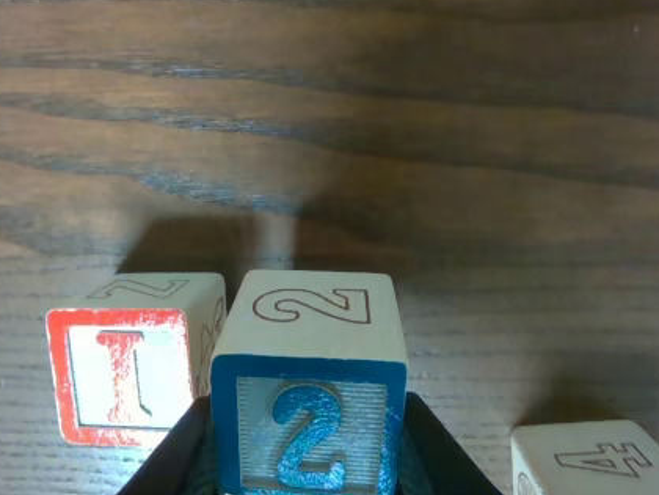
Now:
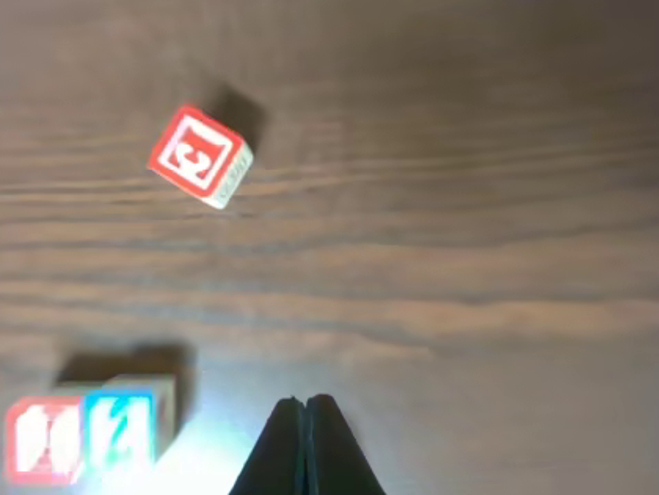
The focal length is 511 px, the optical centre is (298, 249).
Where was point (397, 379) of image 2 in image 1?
out of view
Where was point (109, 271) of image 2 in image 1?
[214, 50]
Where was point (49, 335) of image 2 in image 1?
[99, 176]
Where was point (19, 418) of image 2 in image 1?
[54, 336]
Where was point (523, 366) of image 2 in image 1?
out of view
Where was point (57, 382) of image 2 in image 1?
[117, 264]
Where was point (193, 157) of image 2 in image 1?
out of view
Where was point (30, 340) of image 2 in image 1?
[64, 184]
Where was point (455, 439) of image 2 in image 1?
out of view
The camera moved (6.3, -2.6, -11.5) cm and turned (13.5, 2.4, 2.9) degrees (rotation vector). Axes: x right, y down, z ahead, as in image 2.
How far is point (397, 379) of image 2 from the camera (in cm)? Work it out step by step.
Match in image 1: out of view, so can't triangulate
Depth ≈ 22.8 cm
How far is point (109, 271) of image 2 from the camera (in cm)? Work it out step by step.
Match in image 1: (214, 50)
Lens distortion: small
With the camera's turn undone = (214, 50) rotated by (-13.5, -2.4, -2.9) degrees = (191, 183)
Disparity in y = 183 − 271 = -88 px
Pixels from centre = 183 − 249 = -66 px
Depth = (focal length × move down − pixels from centre × move ahead) / disparity = (511 × (-2.6) − (-66) × (-11.5)) / (-88) = (-1328.6 − 759) / (-88) = -2087.6 / (-88) = 23.7 cm
